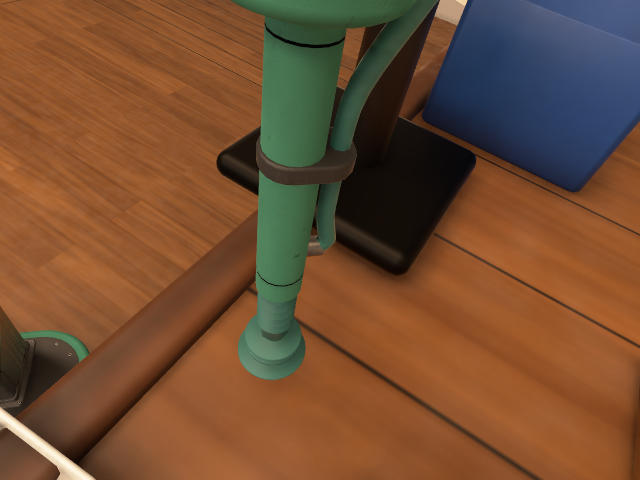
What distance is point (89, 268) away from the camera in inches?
53.53

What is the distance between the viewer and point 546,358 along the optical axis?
294 millimetres

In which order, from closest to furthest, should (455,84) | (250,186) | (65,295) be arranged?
(250,186), (455,84), (65,295)

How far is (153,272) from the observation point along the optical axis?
139.1 cm

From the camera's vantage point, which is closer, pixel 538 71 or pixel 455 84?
pixel 538 71

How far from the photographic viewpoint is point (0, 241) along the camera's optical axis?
1.367 metres

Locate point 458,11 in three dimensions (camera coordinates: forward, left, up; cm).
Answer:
(326.9, -106.1, 175.1)

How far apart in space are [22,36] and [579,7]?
8.464ft

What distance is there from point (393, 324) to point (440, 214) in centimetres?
10.6

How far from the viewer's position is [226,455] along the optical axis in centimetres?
22.1

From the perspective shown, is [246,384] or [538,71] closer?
[246,384]

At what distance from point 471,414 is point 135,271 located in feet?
4.325

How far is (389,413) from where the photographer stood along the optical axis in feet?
0.820

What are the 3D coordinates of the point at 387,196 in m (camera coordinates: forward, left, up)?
(0.340, -0.054, 0.035)

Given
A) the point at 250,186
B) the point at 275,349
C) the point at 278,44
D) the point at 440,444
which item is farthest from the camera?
the point at 250,186

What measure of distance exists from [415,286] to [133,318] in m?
0.192

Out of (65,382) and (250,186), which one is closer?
(65,382)

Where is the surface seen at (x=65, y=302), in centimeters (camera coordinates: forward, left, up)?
(127.1, 75.8, -18.6)

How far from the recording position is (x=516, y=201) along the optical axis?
0.405m

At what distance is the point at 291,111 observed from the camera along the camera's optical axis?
0.099m

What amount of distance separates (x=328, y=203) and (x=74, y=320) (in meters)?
1.340

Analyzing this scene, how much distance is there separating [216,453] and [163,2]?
309.5 cm

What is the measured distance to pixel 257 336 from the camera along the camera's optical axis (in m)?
0.194
